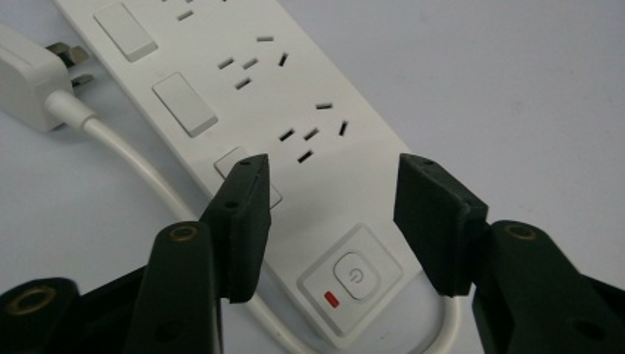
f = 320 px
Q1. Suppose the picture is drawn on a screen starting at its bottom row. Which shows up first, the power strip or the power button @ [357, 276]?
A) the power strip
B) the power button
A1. B)

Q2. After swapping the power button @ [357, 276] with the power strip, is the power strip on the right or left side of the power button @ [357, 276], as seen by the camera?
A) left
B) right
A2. B)

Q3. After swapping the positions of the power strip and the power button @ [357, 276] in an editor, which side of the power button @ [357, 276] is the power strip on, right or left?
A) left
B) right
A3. B)

